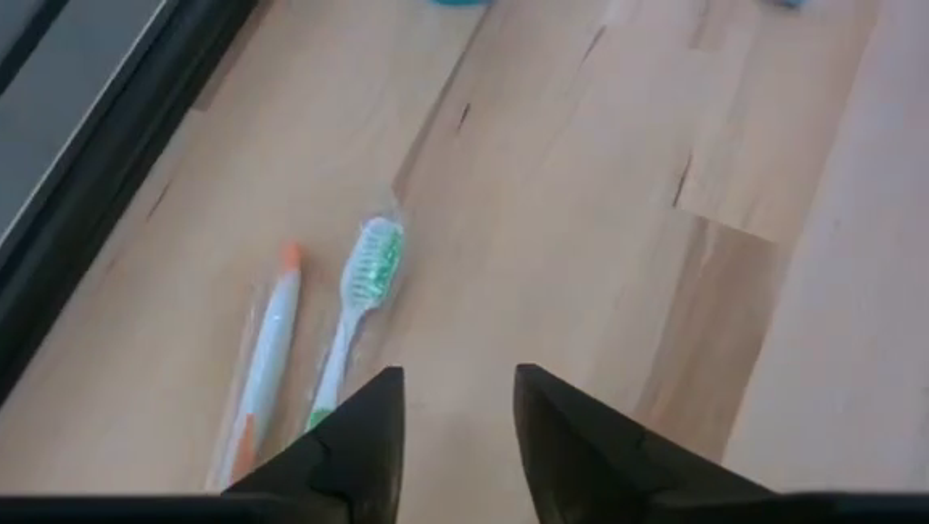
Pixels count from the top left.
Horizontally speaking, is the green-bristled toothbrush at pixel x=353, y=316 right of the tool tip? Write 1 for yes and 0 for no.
0

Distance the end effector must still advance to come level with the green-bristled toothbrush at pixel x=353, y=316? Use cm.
roughly 6.6 centimeters

